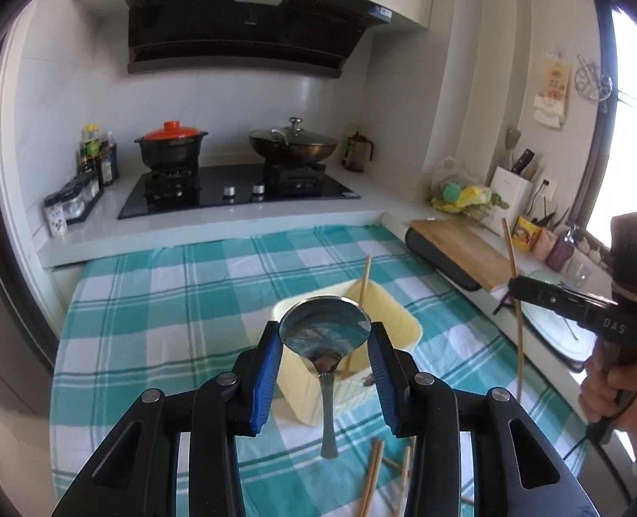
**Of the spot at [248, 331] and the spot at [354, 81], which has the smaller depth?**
The spot at [248, 331].

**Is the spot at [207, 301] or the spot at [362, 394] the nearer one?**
The spot at [362, 394].

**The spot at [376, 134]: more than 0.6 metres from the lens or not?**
Yep.

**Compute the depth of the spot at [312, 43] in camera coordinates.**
Around 0.769 metres.

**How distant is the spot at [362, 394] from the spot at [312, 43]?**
Around 1.115 metres.

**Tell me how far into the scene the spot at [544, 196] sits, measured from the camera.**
Around 0.702 metres.

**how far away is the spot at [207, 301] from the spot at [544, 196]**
Around 1.137 metres.

